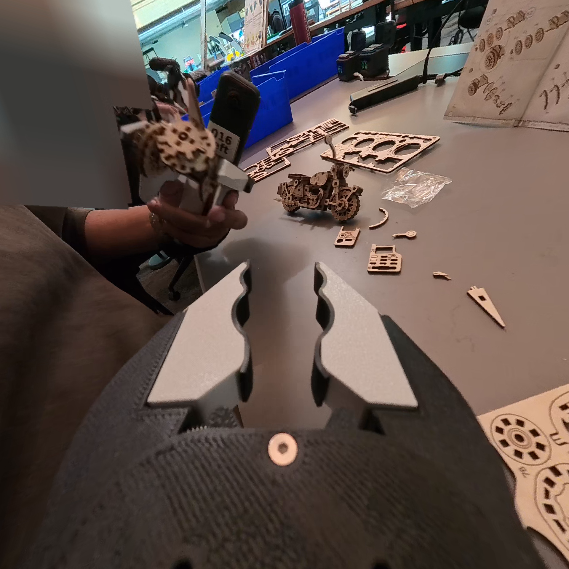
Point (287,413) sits 17.1 cm from the camera.
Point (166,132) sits 15.3 cm from the camera.
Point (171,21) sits 411.3 cm from the camera.
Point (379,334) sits 8.3 cm from the camera.
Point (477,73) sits 30.2 cm from the camera.
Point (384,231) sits 25.5 cm from the camera.
